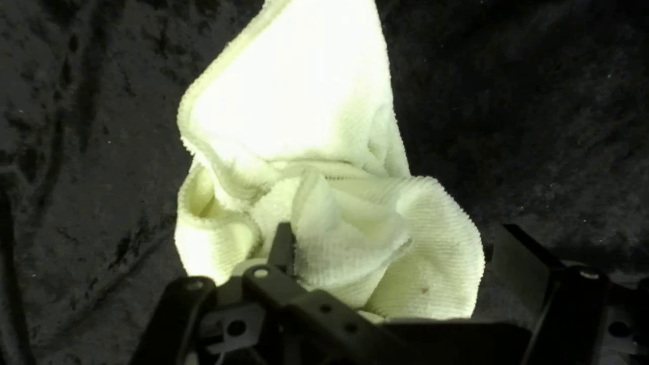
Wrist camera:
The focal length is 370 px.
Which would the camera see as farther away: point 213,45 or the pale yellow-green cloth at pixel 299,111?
point 213,45
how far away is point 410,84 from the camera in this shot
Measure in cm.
approximately 19.2 centimetres
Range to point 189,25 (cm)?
approximately 18.2 centimetres
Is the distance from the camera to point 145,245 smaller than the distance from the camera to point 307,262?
no
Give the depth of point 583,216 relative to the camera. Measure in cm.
approximately 21.6 centimetres
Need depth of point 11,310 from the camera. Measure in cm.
approximately 23.1 centimetres
